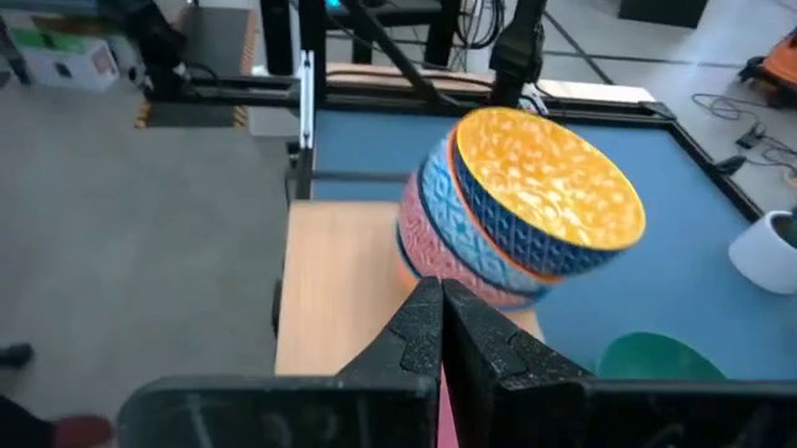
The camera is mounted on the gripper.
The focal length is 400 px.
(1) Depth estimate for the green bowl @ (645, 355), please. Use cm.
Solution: Around 42.4 cm.
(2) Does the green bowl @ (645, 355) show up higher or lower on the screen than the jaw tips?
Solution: In the picture, the green bowl @ (645, 355) appears lower than the jaw tips.
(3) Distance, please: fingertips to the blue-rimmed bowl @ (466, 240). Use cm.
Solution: About 10.7 cm.
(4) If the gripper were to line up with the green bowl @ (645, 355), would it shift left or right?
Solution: I'd say right.
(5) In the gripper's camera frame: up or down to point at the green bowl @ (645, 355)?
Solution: The answer is down.
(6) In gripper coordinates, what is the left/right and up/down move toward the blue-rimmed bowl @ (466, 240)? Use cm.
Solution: You'd move 2.3 cm to the right and 2.7 cm down.
